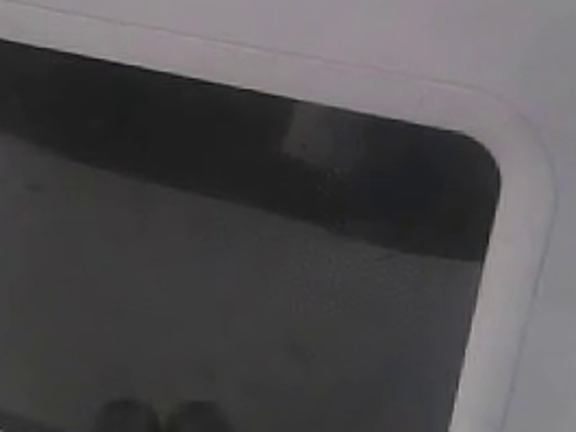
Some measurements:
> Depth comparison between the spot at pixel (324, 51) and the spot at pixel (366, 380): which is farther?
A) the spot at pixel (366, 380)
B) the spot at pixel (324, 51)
A)
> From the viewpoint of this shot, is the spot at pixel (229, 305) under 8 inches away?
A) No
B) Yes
A)
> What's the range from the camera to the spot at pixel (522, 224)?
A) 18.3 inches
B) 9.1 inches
B)
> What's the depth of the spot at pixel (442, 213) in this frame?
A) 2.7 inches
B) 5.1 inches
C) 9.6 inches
C)
